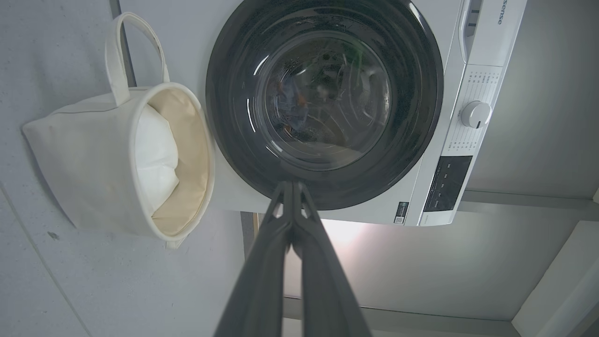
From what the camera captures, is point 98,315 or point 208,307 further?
point 208,307

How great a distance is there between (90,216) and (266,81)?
0.419 m

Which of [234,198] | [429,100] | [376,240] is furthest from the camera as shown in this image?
[376,240]

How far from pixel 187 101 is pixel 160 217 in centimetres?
25.7

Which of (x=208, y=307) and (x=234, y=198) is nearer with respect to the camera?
(x=234, y=198)

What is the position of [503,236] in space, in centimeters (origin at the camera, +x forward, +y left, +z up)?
(95.4, -89.4, -32.3)

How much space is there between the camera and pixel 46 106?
0.363 meters

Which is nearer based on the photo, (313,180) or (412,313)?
(313,180)

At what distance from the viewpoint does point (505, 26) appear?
0.398 m

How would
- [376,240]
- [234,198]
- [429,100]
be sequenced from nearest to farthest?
[429,100], [234,198], [376,240]

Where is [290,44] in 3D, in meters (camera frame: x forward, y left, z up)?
(0.470, 0.017, 0.246)

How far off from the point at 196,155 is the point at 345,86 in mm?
396

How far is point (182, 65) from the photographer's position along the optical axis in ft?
1.620

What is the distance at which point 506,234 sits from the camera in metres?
0.949

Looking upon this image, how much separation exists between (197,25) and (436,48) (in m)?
0.468

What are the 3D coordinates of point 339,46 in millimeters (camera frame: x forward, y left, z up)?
(464, -84, 240)

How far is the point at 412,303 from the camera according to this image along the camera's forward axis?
1.195 m

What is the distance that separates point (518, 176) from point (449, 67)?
0.774 m

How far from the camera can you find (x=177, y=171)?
576mm

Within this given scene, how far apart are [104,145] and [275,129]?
333mm

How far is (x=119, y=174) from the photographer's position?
324 mm

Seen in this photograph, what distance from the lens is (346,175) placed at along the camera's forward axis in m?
0.539

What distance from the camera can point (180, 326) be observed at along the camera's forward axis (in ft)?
2.777
